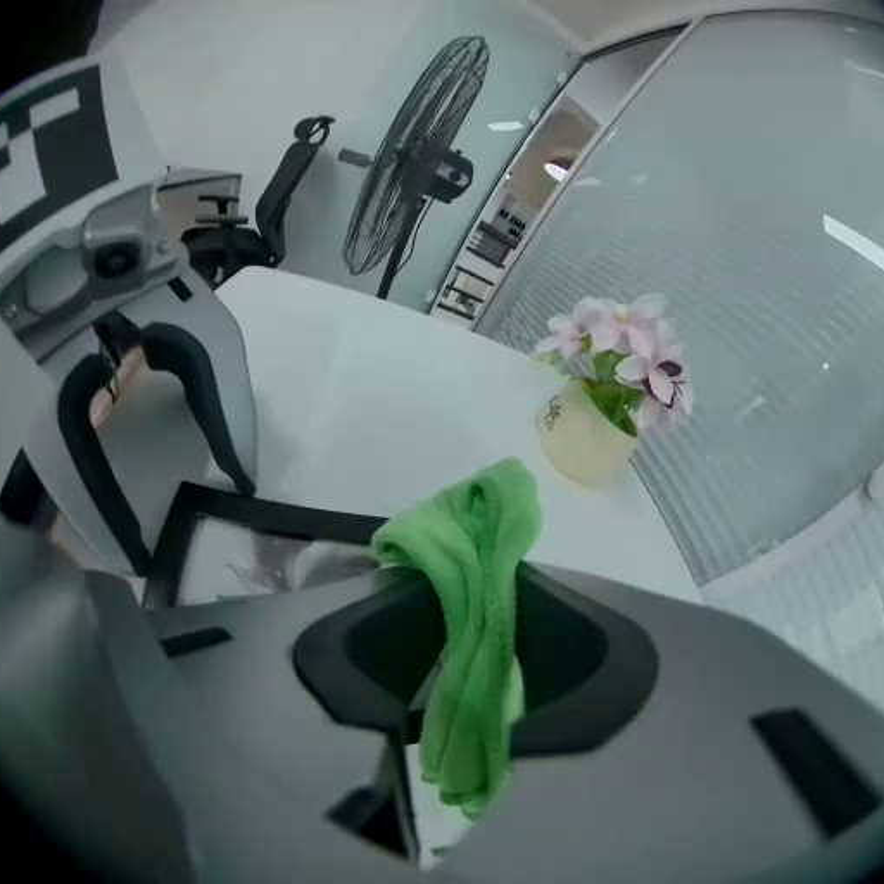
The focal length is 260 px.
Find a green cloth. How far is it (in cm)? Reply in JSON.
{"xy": [465, 539], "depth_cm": 9.8}
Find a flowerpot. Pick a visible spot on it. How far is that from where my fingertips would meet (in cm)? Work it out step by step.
Where the fingertips would meet: pixel (464, 557), depth ≈ 10.7 cm
Flowerpot: pixel (587, 449), depth ≈ 25.5 cm
Forward = object depth - fingertip depth = 25.5 - 10.7 = 14.8 cm
Right of the fingertips ≈ 11.7 cm
Down from the fingertips ≈ -3.8 cm
Total distance = √(forward² + right² + down²) = √(14.8² + 11.7² + (-3.8)²) = 19.2 cm
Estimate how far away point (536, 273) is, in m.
0.795
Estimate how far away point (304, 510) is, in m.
0.116
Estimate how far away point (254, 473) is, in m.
0.105
